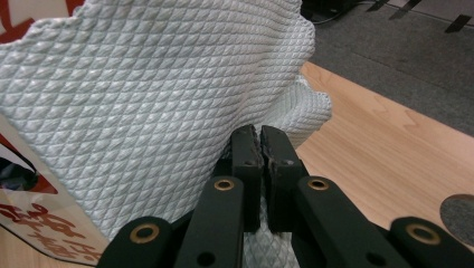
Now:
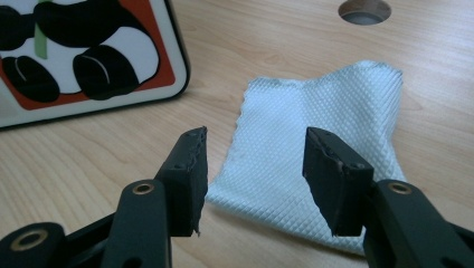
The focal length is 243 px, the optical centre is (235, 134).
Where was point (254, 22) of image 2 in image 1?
hidden
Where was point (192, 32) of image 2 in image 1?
hidden
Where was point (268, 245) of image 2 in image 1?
out of view
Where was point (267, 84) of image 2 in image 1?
out of view
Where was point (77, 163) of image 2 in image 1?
out of view
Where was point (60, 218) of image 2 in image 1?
out of view
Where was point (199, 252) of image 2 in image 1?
out of view
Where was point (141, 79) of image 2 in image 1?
out of view
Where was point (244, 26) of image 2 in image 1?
hidden
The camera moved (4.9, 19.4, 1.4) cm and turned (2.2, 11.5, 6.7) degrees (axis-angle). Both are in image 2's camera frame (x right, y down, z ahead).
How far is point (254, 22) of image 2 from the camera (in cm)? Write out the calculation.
In image 1: hidden, so can't triangulate
Depth ≈ 26.5 cm
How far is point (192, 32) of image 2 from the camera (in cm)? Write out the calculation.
In image 1: hidden, so can't triangulate
Depth ≈ 27.5 cm
